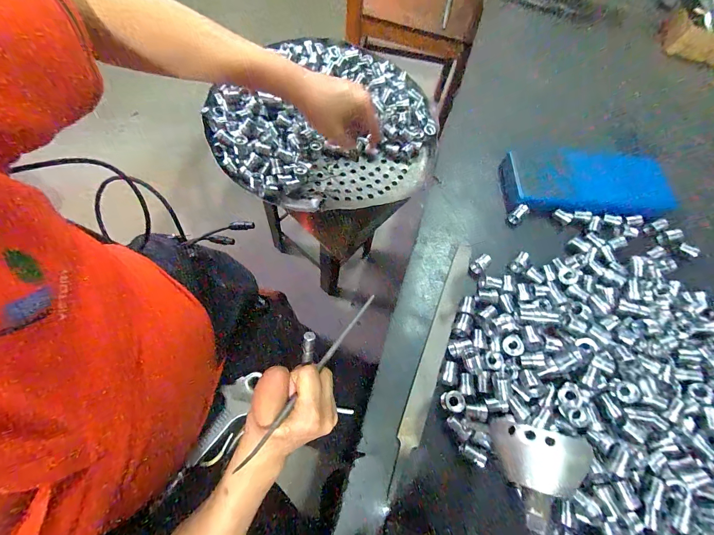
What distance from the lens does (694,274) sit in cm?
43.5

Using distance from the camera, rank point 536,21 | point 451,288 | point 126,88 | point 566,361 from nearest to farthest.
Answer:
1. point 566,361
2. point 451,288
3. point 536,21
4. point 126,88

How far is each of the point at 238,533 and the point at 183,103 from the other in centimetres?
135.9

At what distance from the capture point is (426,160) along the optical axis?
0.551 meters

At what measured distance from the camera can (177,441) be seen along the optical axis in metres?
0.356

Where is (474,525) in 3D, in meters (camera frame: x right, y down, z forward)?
(0.105, 0.231, 0.280)

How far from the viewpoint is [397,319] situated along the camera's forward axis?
38.8 centimetres

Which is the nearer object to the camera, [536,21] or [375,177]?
[375,177]

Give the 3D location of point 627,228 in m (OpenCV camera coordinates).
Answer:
(0.391, -0.057, 0.453)

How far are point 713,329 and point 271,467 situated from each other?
550mm

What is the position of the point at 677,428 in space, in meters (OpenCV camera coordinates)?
(0.339, 0.170, 0.331)

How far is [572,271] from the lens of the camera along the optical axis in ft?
1.338

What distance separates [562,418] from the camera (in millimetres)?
326

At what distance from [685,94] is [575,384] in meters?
0.710

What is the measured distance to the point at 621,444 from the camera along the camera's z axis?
1.017ft

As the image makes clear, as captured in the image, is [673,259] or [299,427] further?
[673,259]

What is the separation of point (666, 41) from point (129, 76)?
151.7 centimetres

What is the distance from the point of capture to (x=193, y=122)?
3.961ft

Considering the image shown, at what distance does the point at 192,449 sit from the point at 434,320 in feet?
1.053

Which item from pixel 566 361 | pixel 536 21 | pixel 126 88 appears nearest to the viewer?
pixel 566 361

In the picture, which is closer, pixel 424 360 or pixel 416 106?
pixel 424 360

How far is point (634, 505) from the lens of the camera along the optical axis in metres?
0.295

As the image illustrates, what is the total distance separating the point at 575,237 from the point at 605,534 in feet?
1.099
